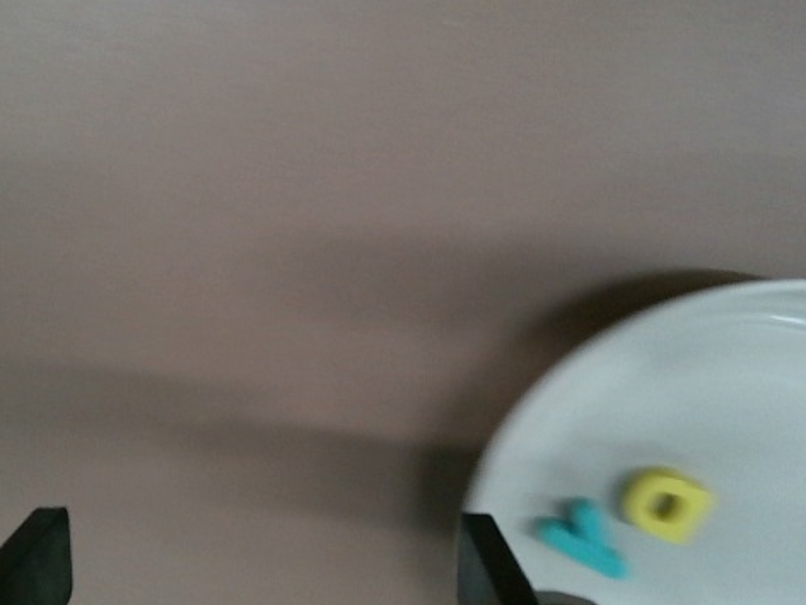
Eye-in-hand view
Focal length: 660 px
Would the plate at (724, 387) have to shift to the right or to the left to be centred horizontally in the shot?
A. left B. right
A
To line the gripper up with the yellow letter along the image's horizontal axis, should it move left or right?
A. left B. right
B
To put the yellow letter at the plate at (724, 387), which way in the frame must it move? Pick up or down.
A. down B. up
B
